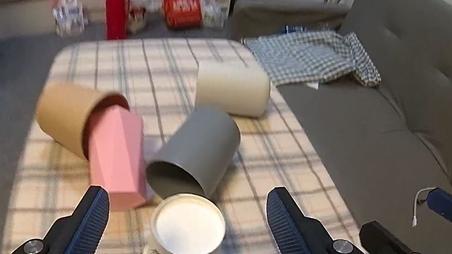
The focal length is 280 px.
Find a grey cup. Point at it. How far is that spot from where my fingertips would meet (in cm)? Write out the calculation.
Where the fingertips would meet: pixel (186, 192), depth ≈ 13.1 cm
Grey cup: pixel (193, 161), depth ≈ 25.7 cm
Forward = object depth − fingertip depth = 25.7 − 13.1 = 12.6 cm
Right of the fingertips ≈ 0.7 cm
Down from the fingertips ≈ 0.4 cm
Distance = √(forward² + right² + down²) = √(12.6² + 0.7² + 0.4²) = 12.6 cm
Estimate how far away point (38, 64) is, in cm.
143.4
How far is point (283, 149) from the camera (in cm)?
36.9
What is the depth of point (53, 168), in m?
0.311
